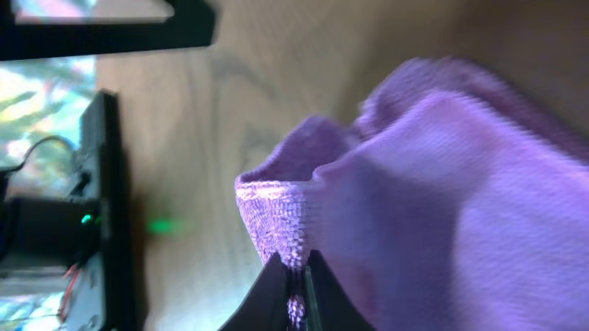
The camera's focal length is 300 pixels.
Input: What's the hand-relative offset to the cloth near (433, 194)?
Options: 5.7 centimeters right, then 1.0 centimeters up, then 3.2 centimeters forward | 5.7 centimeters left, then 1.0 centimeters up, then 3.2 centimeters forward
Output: 5.7 centimeters right, then 1.0 centimeters up, then 3.2 centimeters forward
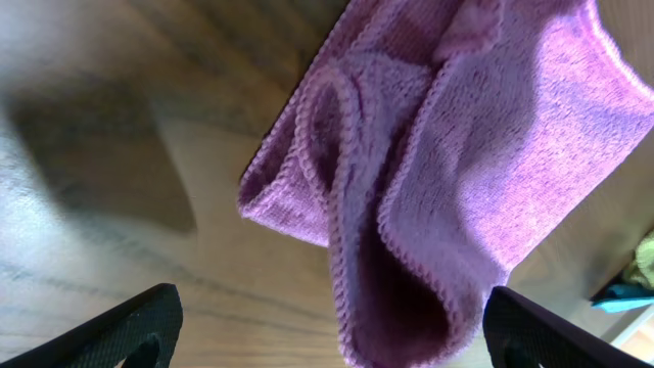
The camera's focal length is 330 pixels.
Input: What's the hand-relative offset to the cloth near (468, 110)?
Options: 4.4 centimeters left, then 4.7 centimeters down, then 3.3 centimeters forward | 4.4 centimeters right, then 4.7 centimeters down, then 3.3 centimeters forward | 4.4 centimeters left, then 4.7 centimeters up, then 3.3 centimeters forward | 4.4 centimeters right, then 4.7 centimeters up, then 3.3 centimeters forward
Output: 4.4 centimeters right, then 4.7 centimeters up, then 3.3 centimeters forward
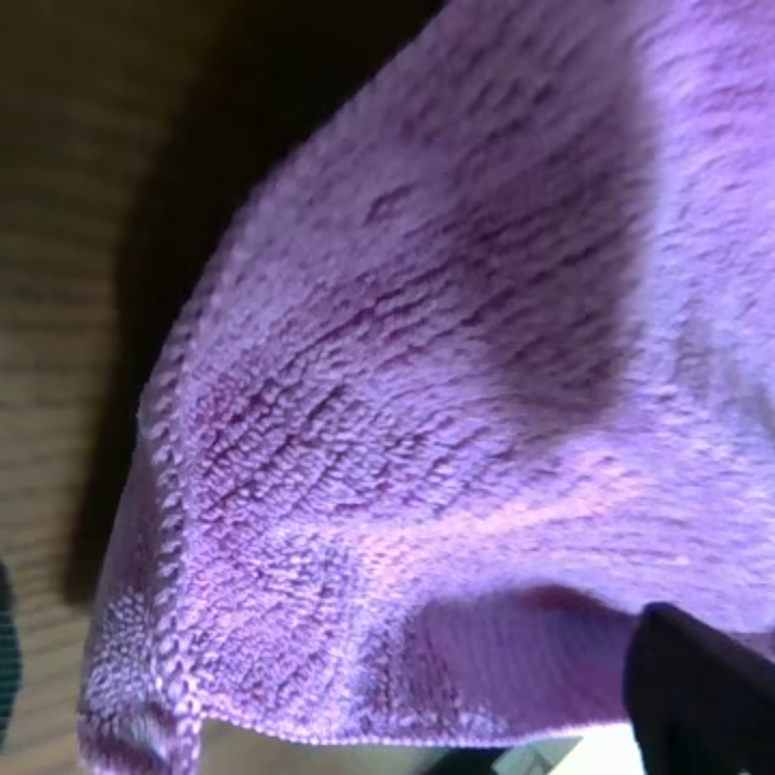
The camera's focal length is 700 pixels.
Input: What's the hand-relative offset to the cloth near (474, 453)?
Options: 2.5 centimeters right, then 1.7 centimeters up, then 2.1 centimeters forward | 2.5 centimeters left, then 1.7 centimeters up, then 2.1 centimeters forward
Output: 2.5 centimeters right, then 1.7 centimeters up, then 2.1 centimeters forward
